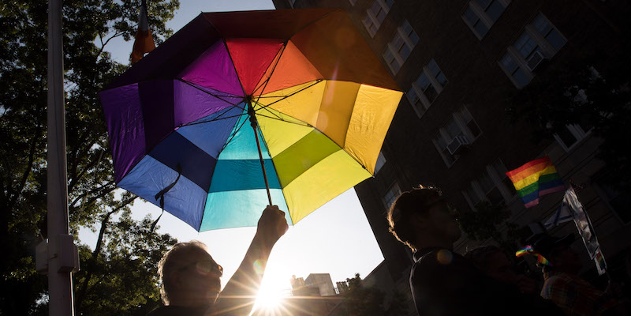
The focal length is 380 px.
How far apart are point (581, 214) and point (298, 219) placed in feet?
14.8

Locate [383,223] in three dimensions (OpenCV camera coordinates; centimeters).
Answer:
(480, 458, 2680)

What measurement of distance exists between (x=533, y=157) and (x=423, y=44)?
8713mm

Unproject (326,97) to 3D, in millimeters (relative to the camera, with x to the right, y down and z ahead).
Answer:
(134, -707, 4457)

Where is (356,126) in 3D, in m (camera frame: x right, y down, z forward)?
(0.49, -0.39, 4.61)

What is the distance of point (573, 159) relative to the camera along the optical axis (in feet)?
47.1

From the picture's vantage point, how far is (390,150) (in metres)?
24.6

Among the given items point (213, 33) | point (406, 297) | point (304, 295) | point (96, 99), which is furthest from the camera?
point (304, 295)

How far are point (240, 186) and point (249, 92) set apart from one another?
110 cm

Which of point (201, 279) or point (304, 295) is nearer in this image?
point (201, 279)

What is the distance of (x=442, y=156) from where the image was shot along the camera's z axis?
811 inches

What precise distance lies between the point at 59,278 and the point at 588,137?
53.2ft

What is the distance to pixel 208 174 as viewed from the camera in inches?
168

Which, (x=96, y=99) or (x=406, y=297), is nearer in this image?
(x=96, y=99)

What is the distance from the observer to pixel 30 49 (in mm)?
12023

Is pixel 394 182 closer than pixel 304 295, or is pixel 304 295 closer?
pixel 394 182

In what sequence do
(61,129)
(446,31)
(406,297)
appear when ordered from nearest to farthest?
(61,129) < (446,31) < (406,297)

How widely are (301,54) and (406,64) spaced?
19826 mm

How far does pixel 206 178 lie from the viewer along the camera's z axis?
4.23m

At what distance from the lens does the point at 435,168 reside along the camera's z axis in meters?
21.1

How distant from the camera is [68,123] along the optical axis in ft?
40.4

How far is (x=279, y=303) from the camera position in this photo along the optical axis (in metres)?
46.3

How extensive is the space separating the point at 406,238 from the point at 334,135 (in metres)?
2.28
